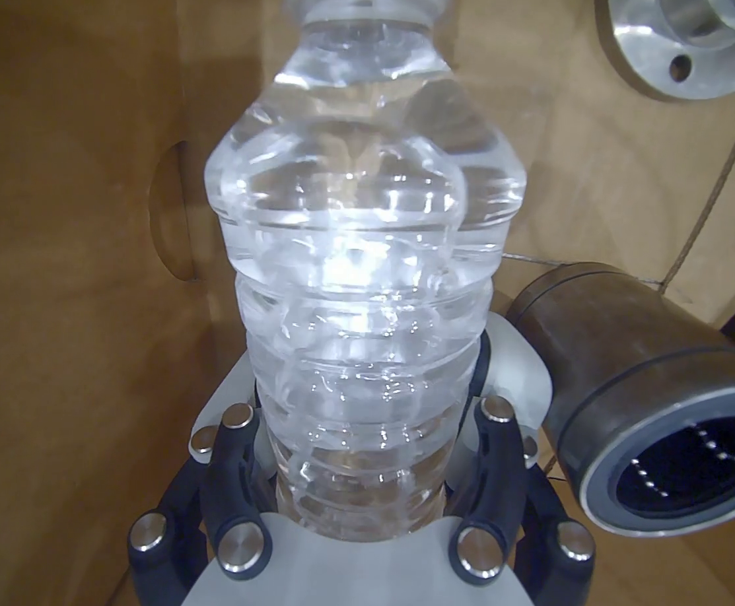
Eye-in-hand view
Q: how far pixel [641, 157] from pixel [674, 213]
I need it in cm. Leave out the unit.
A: 2.3
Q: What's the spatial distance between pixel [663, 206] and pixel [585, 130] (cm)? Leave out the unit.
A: 3.8
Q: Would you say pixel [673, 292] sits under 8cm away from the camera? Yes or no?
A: No.
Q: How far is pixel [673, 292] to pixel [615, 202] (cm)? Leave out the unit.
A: 4.4
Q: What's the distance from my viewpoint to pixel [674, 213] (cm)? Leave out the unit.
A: 10.5
